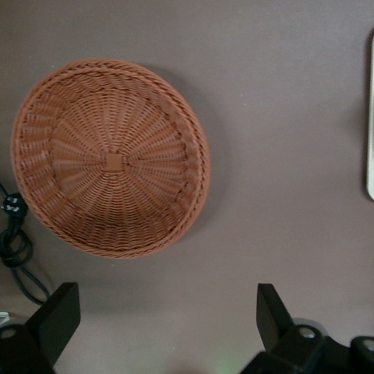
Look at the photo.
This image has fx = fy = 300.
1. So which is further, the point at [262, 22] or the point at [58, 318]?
The point at [262, 22].
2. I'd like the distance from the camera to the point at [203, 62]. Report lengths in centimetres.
Maybe 43.5 cm.
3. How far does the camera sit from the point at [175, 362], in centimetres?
I'd say 60.6 cm.
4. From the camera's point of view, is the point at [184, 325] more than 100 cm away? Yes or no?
No.
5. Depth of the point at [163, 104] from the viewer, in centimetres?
It's 43.1 cm away.
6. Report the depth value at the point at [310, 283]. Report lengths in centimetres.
The camera is 52.4 cm from the point at [310, 283].
